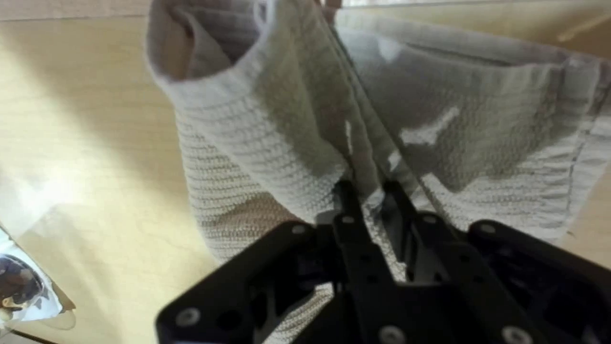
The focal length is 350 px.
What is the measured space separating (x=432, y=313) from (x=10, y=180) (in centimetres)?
33.0

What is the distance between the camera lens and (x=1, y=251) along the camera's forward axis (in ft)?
1.113

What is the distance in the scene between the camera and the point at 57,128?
0.234 meters

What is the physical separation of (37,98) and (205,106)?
16.8 centimetres

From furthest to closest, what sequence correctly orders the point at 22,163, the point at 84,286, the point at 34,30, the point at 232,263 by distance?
the point at 84,286
the point at 22,163
the point at 34,30
the point at 232,263

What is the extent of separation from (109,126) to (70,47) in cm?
4.8

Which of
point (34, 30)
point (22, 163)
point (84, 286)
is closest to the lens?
point (34, 30)

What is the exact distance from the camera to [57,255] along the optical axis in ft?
1.025

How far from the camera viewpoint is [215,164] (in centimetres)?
17.7

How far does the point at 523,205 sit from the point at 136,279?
0.287 metres

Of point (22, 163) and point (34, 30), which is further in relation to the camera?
point (22, 163)

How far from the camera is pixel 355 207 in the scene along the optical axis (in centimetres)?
14.2

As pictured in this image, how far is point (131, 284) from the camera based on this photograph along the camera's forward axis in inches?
11.84

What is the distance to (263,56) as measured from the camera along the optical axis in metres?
0.125

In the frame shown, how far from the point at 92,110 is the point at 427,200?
204 mm

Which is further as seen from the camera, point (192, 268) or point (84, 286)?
point (84, 286)

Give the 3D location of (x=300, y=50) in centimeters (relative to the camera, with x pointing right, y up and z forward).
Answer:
(-0.3, 5.1, 14.6)

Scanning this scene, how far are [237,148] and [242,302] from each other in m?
0.071

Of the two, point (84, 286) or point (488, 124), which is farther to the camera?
point (84, 286)

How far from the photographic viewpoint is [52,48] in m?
0.204

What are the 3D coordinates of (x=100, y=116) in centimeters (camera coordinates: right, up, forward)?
(-12.9, 3.5, 21.9)

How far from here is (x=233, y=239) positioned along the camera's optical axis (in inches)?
7.41

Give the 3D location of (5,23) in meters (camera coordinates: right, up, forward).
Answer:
(-0.177, 0.087, 0.205)
